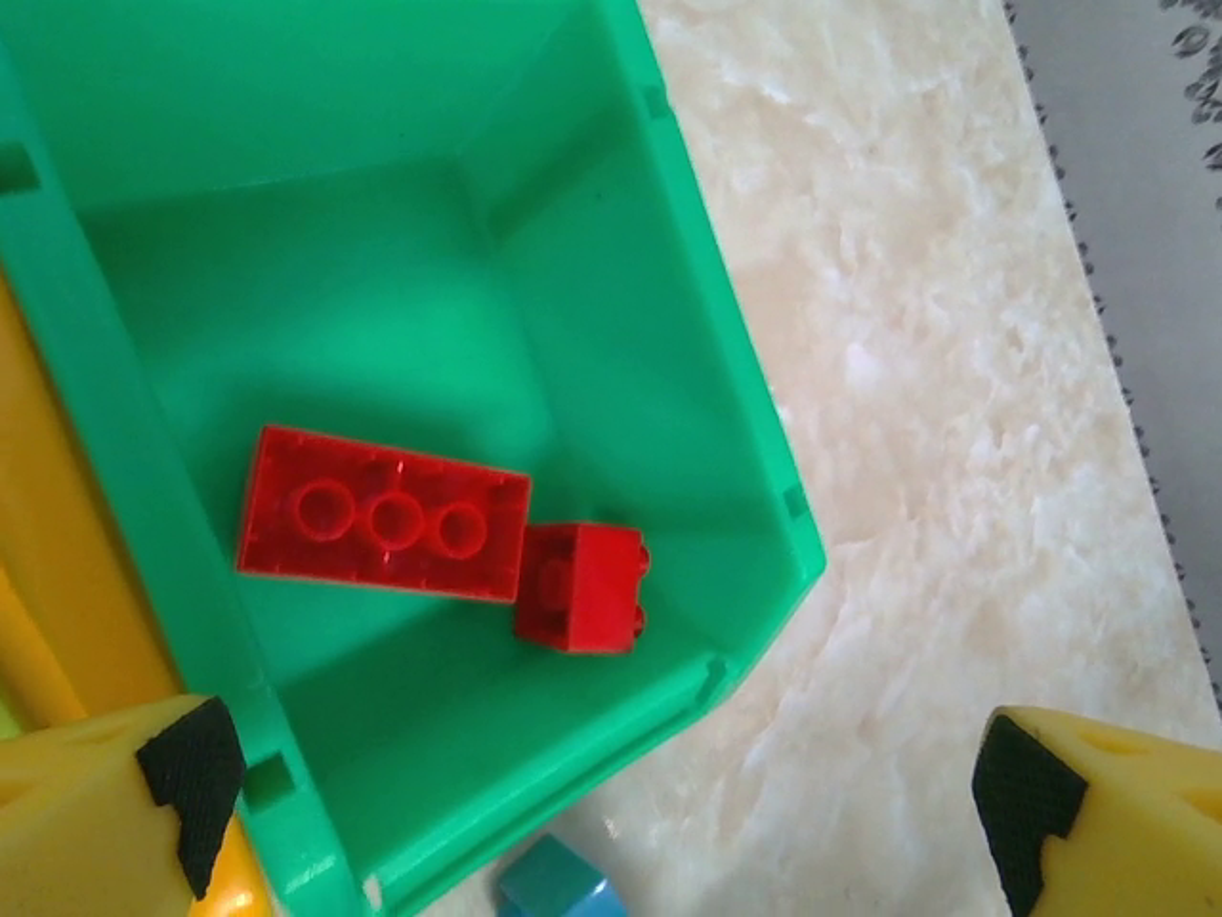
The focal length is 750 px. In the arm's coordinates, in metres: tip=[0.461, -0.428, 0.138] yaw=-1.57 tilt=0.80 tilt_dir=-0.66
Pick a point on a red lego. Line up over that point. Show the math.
Red lego: at (340, 511)
Going straight down, the gripper lands at: (365, 657)
Offset right in the picture: about -0.013 m
Offset up in the picture: about 0.034 m
Picture right, in the arm's axes = (cos(yaw), sin(yaw)) = (cos(-1.57), sin(-1.57)) = (0.001, -1.000)
Picture up, in the arm's axes = (-sin(yaw), cos(yaw)) = (1.000, 0.001)
Move = offset right * picture right + offset up * picture up = -0.013 * (0.001, -1.000) + 0.034 * (1.000, 0.001) = (0.034, 0.013) m
Goal = tip + move = (0.461, -0.428) + (0.034, 0.013) = (0.495, -0.415) m
Distance to move = sqrt(0.034^2 + 0.013^2) = 0.036 m
Lined up to begin with (within 0.02 m)? 0.036 >= 0.02, so no
